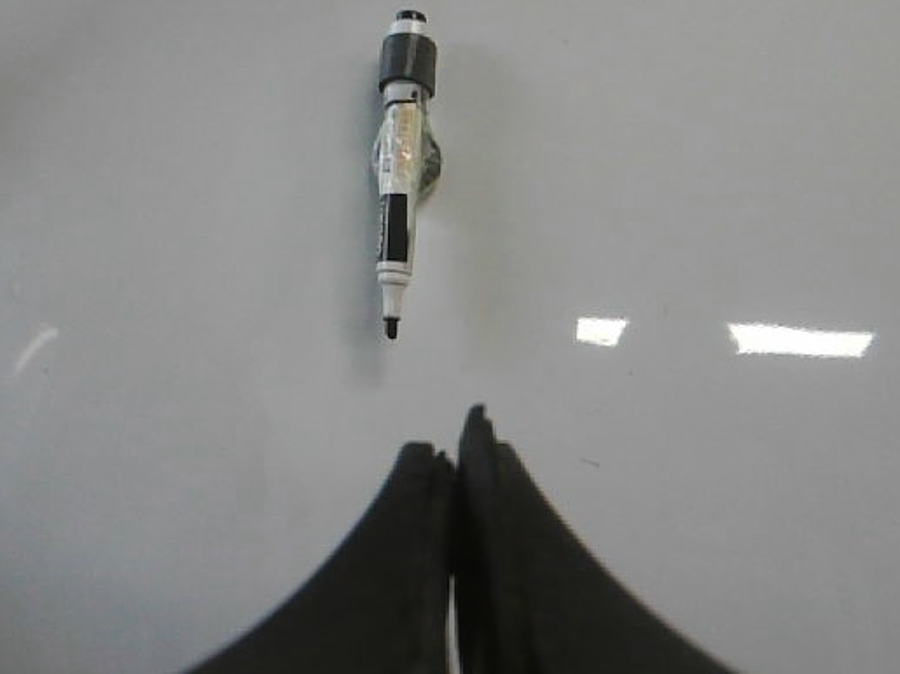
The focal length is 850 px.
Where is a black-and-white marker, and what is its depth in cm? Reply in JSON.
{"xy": [408, 154], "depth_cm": 34.9}
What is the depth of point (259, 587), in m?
0.359
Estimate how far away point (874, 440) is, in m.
0.346
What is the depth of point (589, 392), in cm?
35.7
